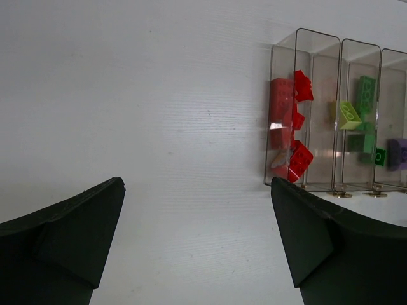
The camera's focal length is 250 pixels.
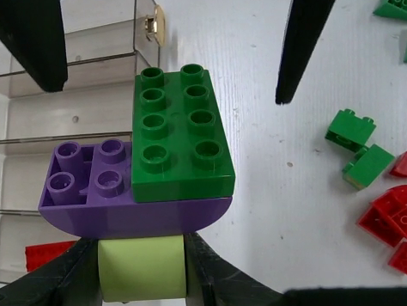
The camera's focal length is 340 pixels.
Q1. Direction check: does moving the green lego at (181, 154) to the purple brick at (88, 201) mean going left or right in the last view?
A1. left

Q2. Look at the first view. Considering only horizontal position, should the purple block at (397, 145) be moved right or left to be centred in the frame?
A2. left

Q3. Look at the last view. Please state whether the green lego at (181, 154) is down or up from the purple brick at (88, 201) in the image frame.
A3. up

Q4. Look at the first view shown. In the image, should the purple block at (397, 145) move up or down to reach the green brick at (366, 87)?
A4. up

